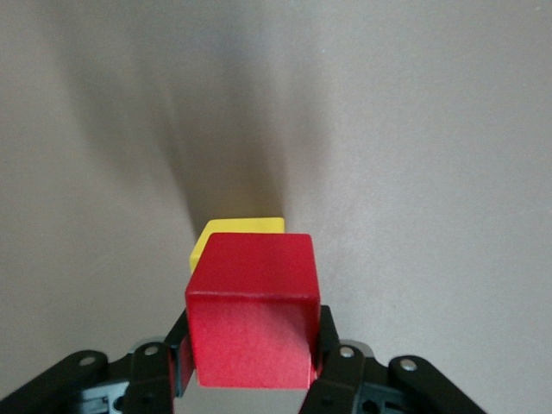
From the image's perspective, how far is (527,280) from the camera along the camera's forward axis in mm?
219

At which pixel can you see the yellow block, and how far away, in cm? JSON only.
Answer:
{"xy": [238, 225], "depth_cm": 20.2}

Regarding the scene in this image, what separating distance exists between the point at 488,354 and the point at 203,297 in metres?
0.23

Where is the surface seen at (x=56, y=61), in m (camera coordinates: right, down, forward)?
(-0.123, -0.082, 0.183)

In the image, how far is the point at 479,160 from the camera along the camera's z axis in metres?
0.19

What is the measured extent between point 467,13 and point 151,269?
237mm

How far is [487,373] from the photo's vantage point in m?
0.25

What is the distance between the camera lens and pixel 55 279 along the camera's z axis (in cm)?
23.5

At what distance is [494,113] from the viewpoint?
0.599 ft

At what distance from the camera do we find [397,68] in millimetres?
177

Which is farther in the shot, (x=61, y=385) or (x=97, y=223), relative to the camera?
(x=97, y=223)

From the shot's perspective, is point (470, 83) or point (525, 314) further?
point (525, 314)

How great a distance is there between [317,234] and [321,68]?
3.84 inches

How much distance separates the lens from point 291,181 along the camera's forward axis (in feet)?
0.66

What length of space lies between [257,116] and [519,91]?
14.3 cm

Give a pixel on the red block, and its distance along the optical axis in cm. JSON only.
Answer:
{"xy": [251, 314], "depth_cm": 12.1}

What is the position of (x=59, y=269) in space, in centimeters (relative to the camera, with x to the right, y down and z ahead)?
(-15.3, 4.1, 23.2)

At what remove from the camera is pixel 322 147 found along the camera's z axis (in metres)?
0.19

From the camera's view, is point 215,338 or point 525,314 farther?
point 525,314
